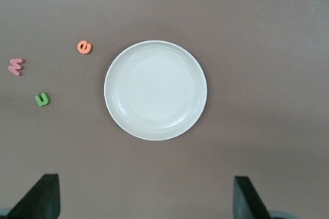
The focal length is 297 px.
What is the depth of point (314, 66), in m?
0.584
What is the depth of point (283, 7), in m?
0.567
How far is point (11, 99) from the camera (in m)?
0.606
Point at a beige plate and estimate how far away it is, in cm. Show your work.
Pixel: (155, 90)
Opposite edges: (103, 90), (207, 90)
Size in the image = 207 − 103 = 104 px
True size ≈ 20.2 cm
Distance from the camera = focal length × true size ÷ size in the image = 297 × 20.2 ÷ 104 = 57.7 cm
